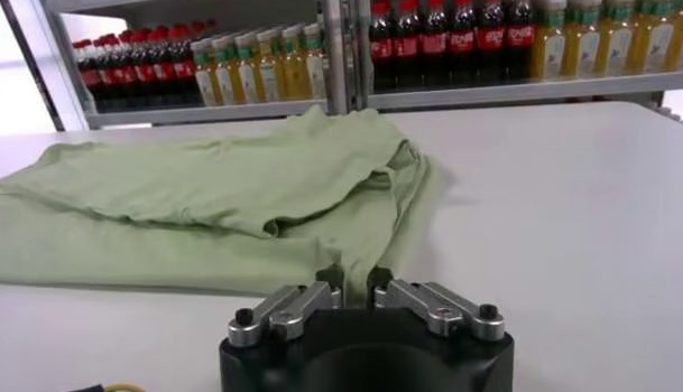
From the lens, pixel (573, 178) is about 348 millimeters away.
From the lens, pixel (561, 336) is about 196 millimeters away.
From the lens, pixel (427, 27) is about 968 millimeters away.
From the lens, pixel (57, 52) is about 1893 millimeters away.
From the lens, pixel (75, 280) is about 291 millimeters away.
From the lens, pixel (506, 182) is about 356 millimeters away.
